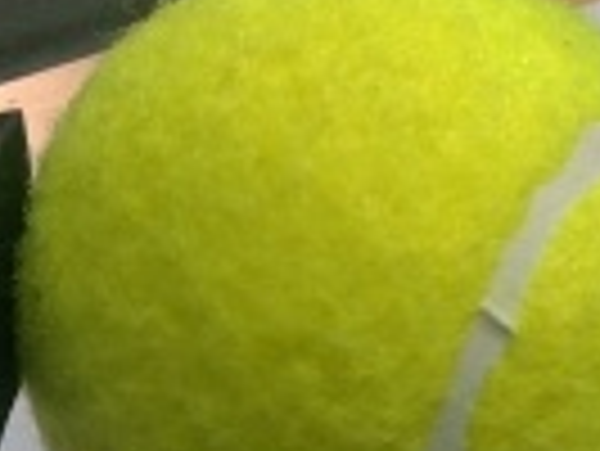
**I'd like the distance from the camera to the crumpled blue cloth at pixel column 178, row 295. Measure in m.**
No crumpled blue cloth visible

